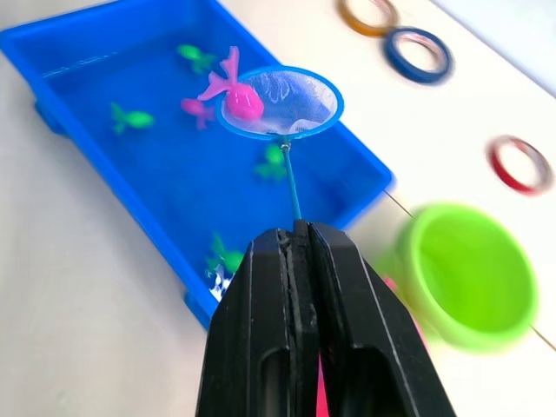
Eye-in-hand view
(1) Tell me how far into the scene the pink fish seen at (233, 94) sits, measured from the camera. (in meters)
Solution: About 0.210 metres.
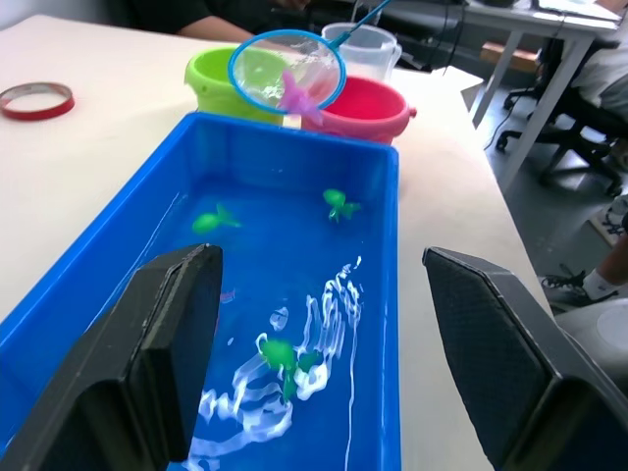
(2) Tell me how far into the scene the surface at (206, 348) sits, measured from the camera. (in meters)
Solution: About 0.081 metres.
